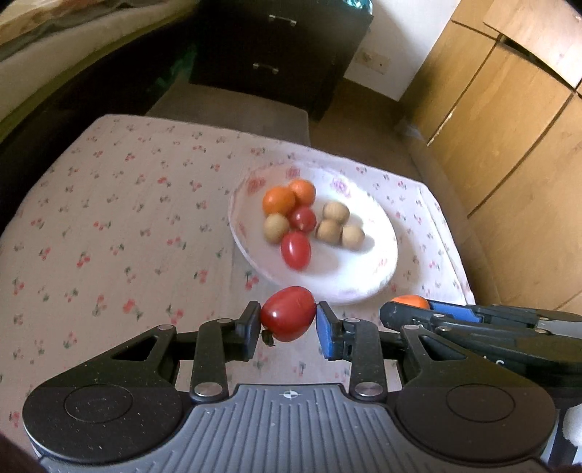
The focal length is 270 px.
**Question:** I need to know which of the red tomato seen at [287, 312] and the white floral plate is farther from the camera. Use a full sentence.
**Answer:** In this photo, of the red tomato seen at [287, 312] and the white floral plate, the more distant one is the white floral plate.

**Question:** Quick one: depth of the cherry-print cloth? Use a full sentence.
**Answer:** The camera's distance to the cherry-print cloth comes out to 22.1 cm.

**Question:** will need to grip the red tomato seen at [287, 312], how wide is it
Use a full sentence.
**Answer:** Width-wise, the red tomato seen at [287, 312] comes in at 3.2 cm.

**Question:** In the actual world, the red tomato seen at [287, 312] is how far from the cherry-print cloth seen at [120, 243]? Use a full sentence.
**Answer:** Taking depth into account, the red tomato seen at [287, 312] and the cherry-print cloth seen at [120, 243] are 18.1 cm apart.

